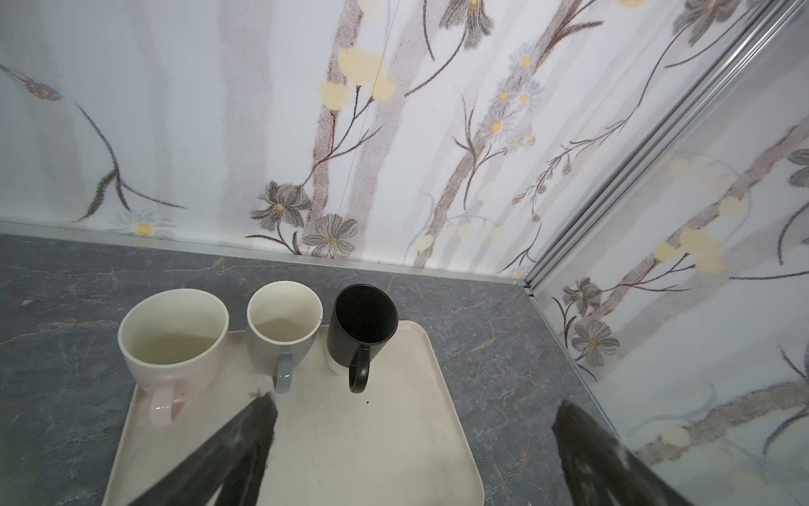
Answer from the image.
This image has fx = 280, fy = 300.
The upright black ceramic mug sits 326 mm from the gripper's fingertips.
